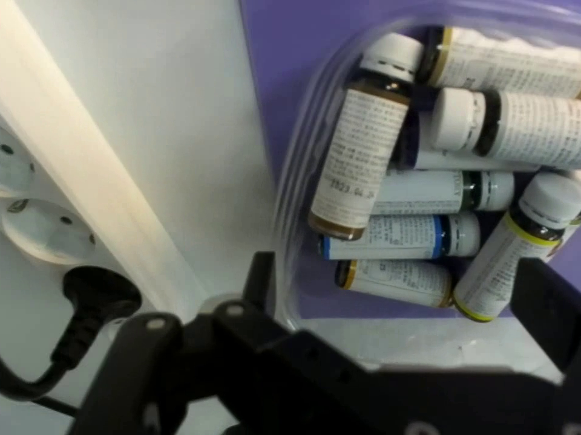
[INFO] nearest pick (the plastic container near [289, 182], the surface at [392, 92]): the surface at [392, 92]
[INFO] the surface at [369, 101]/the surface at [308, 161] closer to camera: the surface at [369, 101]
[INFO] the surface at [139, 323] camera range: 10.7 cm
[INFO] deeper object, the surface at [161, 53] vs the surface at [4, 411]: the surface at [4, 411]
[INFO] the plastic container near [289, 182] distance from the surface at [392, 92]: 7.9 cm
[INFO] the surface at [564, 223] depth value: 17.0 cm
